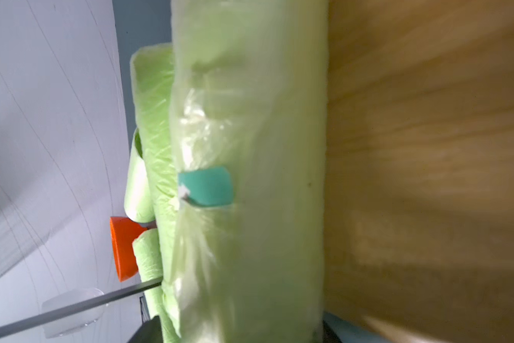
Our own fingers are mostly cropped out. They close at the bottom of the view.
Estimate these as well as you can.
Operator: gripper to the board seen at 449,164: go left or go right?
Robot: right
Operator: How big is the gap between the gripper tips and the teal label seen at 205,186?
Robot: 2.4 in
